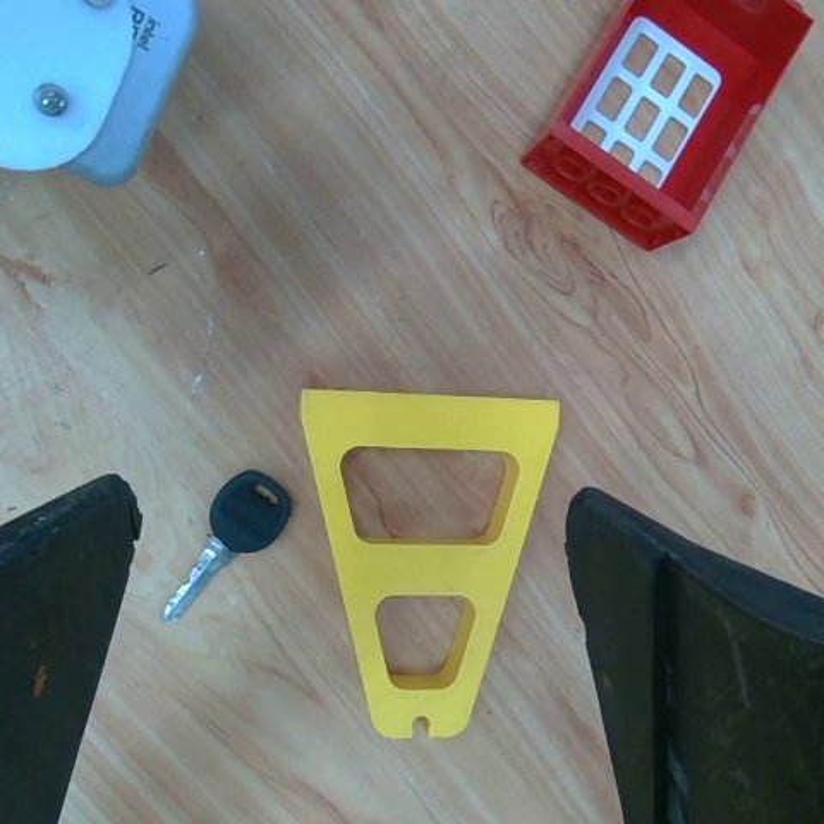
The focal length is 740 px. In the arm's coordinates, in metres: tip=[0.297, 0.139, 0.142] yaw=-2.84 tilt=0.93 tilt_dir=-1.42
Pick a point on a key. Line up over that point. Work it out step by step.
Key: pixel (249, 514)
Going straight down, the gripper lands at: (300, 469)
Error right in the image ≈ -0.020 m
Error up in the image ≈ -0.016 m
Image right, in the arm's axes = (cos(yaw), sin(yaw)) = (cos(-2.84), sin(-2.84)) = (-0.955, -0.297)
Image up, in the arm's axes = (-sin(yaw), cos(yaw)) = (0.297, -0.955)
Move = error right * image right + error up * image up = -0.020 * (-0.955, -0.297) + (-0.016) * (0.297, -0.955) = (0.014, 0.021) m
Goal = tip + move = (0.297, 0.139) + (0.014, 0.021) = (0.311, 0.160) m
Distance to move = sqrt(0.014^2 + 0.021^2) = 0.025 m
Already lined up (within 0.02 m)? 0.025 >= 0.02, so no
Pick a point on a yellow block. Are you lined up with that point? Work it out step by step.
Yellow block: pixel (351, 419)
Going straight down, the gripper lands at: (300, 469)
Error right in the image ≈ 0.016 m
Error up in the image ≈ 0.018 m
Image right, in the arm's axes = (cos(yaw), sin(yaw)) = (cos(-2.84), sin(-2.84)) = (-0.955, -0.297)
Image up, in the arm's axes = (-sin(yaw), cos(yaw)) = (0.297, -0.955)
Move = error right * image right + error up * image up = 0.016 * (-0.955, -0.297) + 0.018 * (0.297, -0.955) = (-0.010, -0.022) m
Goal = tip + move = (0.297, 0.139) + (-0.010, -0.022) = (0.287, 0.117) m
Distance to move = sqrt((-0.010)^2 + (-0.022)^2) = 0.024 m
Lined up (within 0.02 m)? 0.024 >= 0.02, so no
